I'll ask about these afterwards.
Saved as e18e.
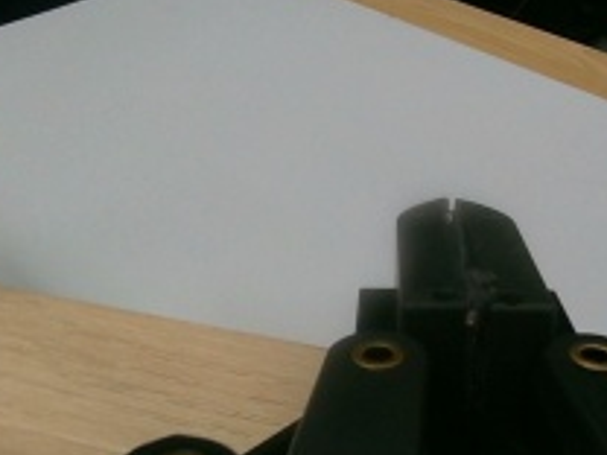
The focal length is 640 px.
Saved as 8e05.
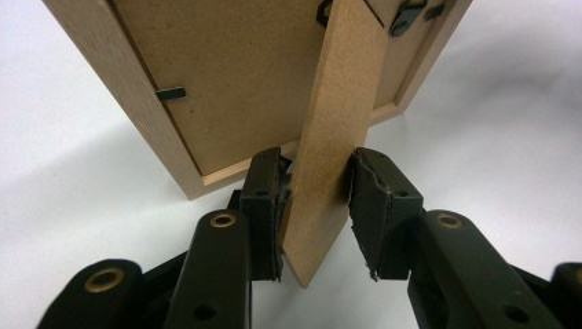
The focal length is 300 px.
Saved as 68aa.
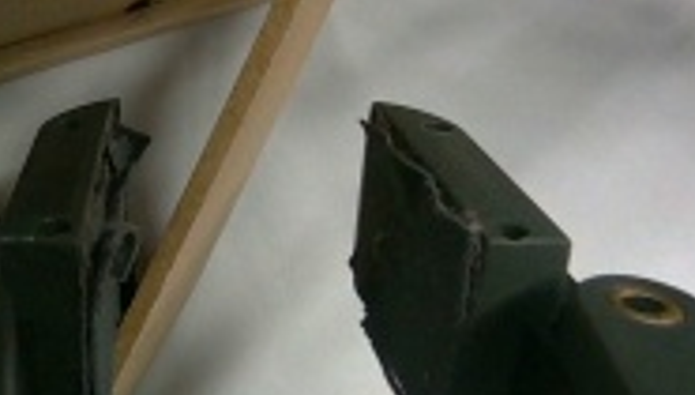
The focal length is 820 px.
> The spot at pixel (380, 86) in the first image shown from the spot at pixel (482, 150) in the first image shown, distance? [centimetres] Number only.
9
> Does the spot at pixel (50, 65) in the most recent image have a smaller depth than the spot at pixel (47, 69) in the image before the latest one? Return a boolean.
true
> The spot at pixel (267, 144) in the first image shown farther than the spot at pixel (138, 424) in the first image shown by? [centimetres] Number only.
27
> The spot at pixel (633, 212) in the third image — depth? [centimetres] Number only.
18
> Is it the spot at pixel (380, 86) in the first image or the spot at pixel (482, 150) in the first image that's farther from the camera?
spot at pixel (380, 86) in the first image
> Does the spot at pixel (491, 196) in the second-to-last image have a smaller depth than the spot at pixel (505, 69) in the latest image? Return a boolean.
true
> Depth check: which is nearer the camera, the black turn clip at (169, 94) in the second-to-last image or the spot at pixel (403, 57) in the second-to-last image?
black turn clip at (169, 94) in the second-to-last image
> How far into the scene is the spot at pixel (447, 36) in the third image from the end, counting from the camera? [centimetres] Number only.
49
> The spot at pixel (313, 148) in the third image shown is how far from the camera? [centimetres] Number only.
16
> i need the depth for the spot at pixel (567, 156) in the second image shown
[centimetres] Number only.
15
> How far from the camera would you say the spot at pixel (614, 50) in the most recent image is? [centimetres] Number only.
21
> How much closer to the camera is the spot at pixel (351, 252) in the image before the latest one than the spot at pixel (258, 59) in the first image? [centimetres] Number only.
31
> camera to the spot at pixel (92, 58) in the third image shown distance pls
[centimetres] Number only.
14
